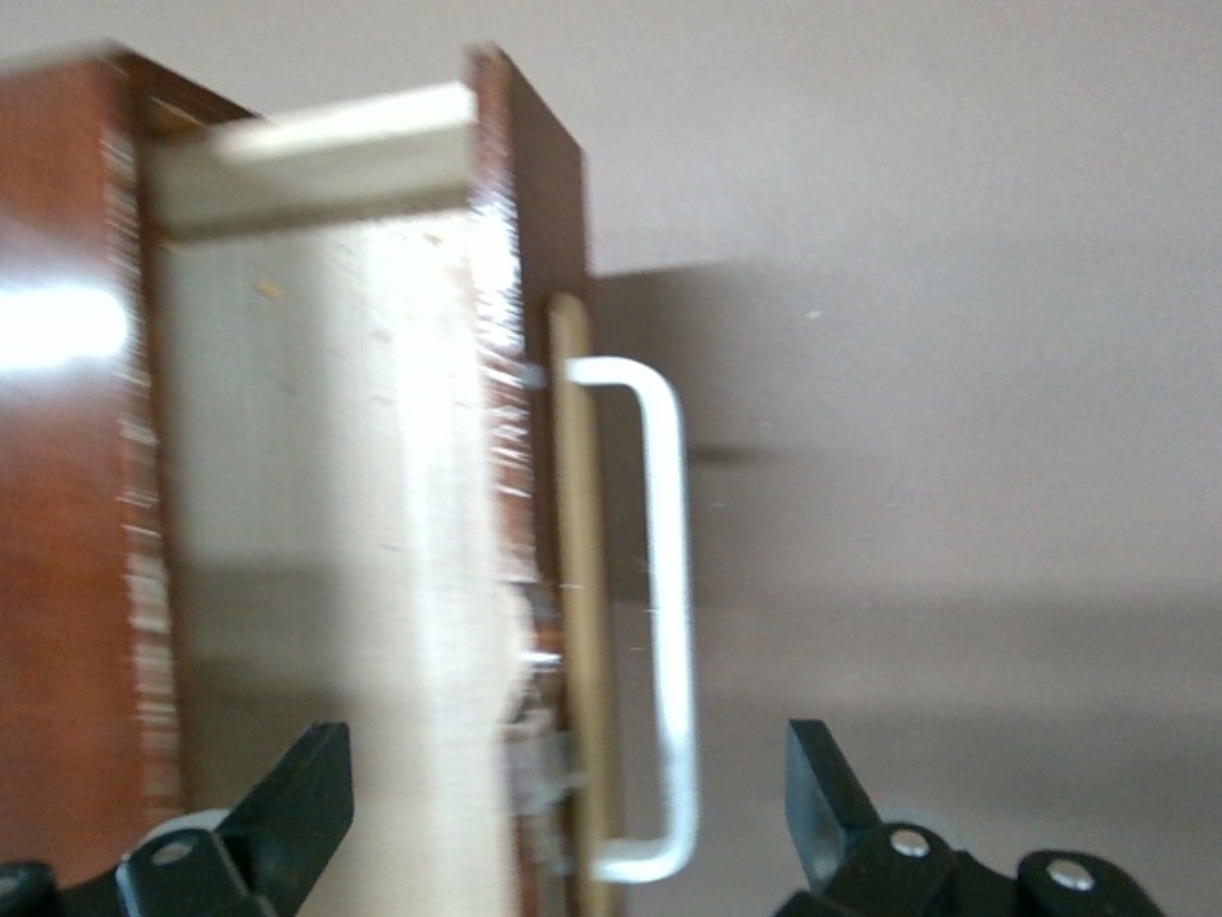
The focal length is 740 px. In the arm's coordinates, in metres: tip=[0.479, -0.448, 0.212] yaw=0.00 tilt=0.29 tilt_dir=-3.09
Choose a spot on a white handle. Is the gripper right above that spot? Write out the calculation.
White handle: at (621, 860)
Going straight down, the gripper lands at: (721, 547)
Gap right in the picture ≈ -0.008 m
Gap up in the picture ≈ -0.071 m
Picture right, in the arm's axes = (cos(yaw), sin(yaw)) = (cos(0.00), sin(0.00)) = (1.000, 0.000)
Picture up, in the arm's axes = (-sin(yaw), cos(yaw)) = (0.000, 1.000)
Move = gap right * picture right + gap up * picture up = -0.008 * (1.000, 0.000) + (-0.071) * (0.000, 1.000) = (-0.008, -0.071) m
Target = tip + move = (0.479, -0.448) + (-0.008, -0.071) = (0.471, -0.519) m
Length of the move = sqrt((-0.008)^2 + (-0.071)^2) = 0.071 m
Lined up (within 0.02 m)? 0.071 >= 0.02, so no
